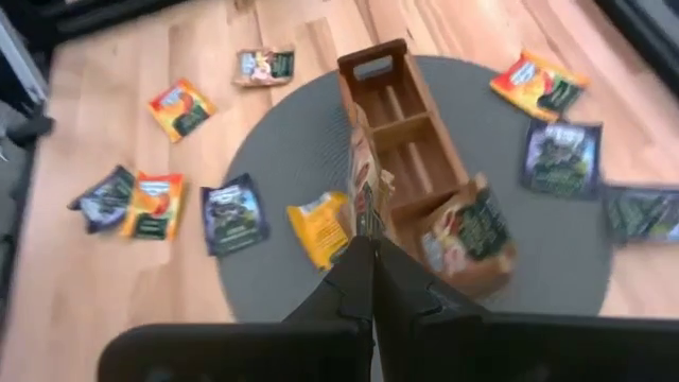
* **depth to the tray at (408, 138):** 0.340 metres.
* **the spot at pixel (440, 194) depth estimate:** 0.282 metres.
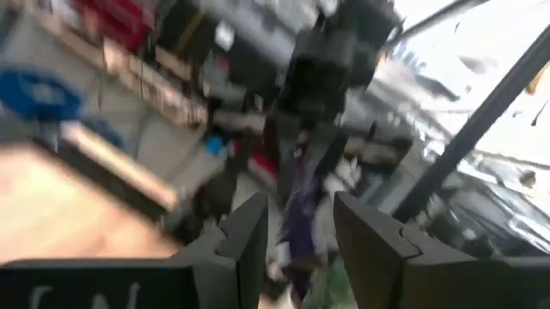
* **depth to the spot at pixel (69, 201):** 0.504 metres.
* **the held sachet at (300, 210) depth estimate:** 0.159 metres.
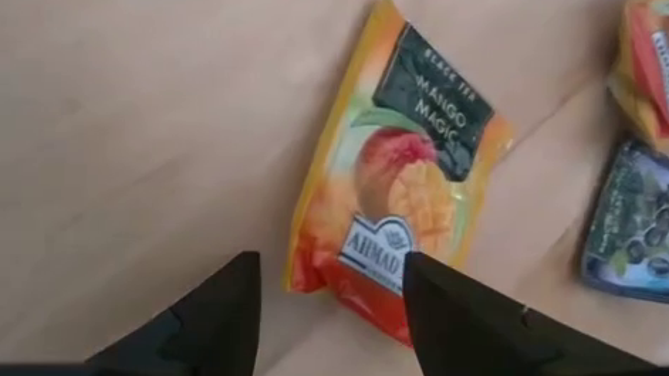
* **depth to the orange mango tea sachet at (395, 192):** 0.119 metres.
* **the spot at pixel (320, 146) depth estimate:** 0.106 metres.
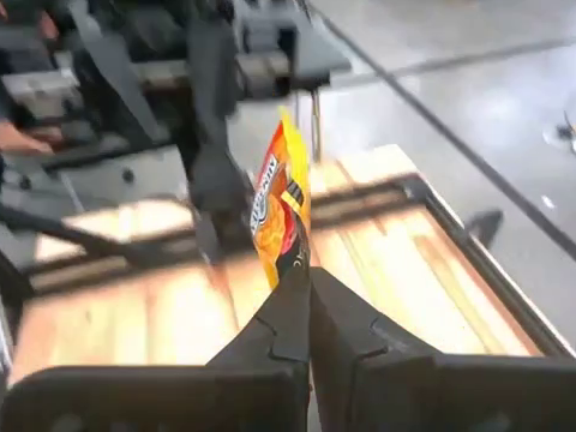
* **depth to the spot at pixel (480, 173):** 2.131 metres.
* **the spot at pixel (461, 115) depth estimate:** 2.537 metres.
